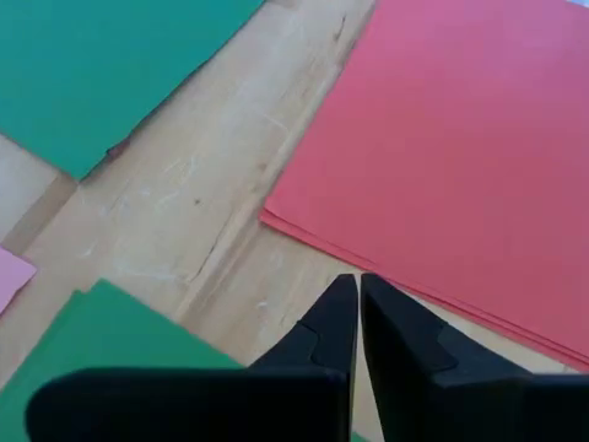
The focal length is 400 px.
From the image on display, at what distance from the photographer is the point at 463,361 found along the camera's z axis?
0.059 m

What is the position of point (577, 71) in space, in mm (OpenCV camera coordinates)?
(182, -96, 246)

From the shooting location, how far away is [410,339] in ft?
0.218

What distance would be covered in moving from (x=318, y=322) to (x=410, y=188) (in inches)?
6.36

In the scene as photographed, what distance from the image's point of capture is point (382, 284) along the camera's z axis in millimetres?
95

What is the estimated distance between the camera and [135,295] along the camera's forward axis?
203 millimetres

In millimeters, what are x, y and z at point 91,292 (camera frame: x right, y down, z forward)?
(-103, 37, 204)

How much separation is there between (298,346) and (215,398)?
3.1cm

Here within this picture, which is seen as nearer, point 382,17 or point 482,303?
point 482,303

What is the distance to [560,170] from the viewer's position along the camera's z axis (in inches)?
8.65

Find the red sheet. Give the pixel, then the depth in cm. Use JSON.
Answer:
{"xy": [503, 160], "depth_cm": 22.4}

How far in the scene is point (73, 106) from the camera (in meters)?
0.252

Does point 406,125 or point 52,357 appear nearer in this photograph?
point 52,357

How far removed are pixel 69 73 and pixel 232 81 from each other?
0.107 meters

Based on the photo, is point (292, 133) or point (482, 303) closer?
point (482, 303)

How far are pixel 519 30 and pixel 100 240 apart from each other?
0.296m

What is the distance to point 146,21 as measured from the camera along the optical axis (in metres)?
0.278

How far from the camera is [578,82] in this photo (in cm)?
24.3
